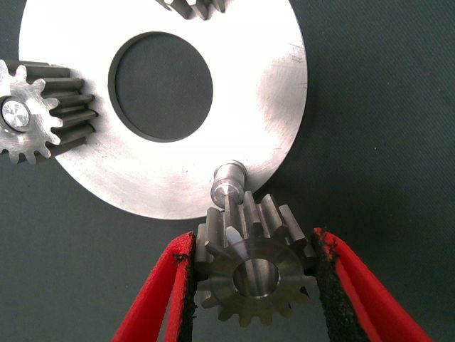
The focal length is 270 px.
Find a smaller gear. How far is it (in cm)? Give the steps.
Location: (45, 113)
Edge pixels: (48, 65), (48, 157)
Span in the image = 157 - 65 = 92 px
Actual span ≈ 3.9 cm
Distance from the camera = focal length · actual span / span in the image = 270 · 3.9 / 92 = 11.4 cm
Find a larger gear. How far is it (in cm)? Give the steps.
Location: (254, 254)
Edge pixels: (195, 258), (315, 258)
Span in the image = 315 - 195 = 120 px
Actual span ≈ 3.7 cm
Distance from the camera = focal length · actual span / span in the image = 270 · 3.7 / 120 = 8.3 cm
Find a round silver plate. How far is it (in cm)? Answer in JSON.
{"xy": [250, 45], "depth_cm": 12.1}
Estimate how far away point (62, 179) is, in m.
0.152
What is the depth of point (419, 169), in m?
0.141
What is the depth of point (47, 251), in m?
0.167
